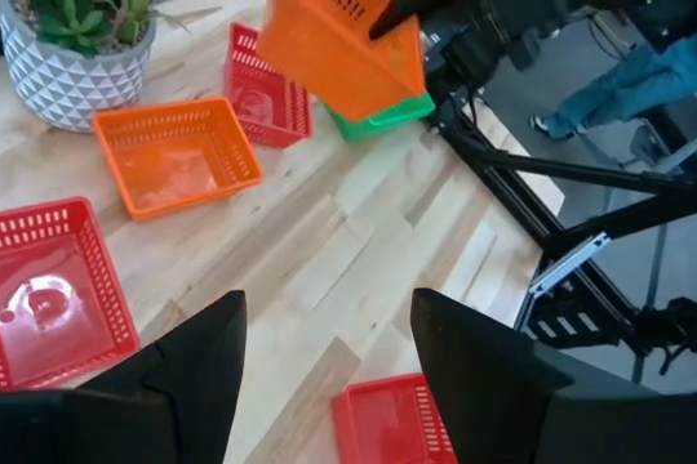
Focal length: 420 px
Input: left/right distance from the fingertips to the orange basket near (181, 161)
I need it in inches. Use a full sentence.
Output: The lateral offset of the orange basket near (181, 161) from the gripper fingertips is 5.7 in left.
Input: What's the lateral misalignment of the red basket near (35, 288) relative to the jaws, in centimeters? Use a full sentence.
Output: The side offset from the fingertips to the red basket near (35, 288) works out to 25.1 cm left.
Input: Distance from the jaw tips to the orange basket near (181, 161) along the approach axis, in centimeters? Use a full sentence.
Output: The axial distance from the jaws to the orange basket near (181, 161) is 41.2 cm.
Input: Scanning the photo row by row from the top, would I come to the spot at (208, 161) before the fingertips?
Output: Yes.
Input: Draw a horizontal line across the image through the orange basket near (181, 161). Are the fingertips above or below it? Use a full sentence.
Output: In the image, the fingertips are below the orange basket near (181, 161).
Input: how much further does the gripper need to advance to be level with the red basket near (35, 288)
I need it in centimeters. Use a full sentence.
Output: Looking down the gripper's axis, the fingertips are behind the red basket near (35, 288) by 25.3 cm.
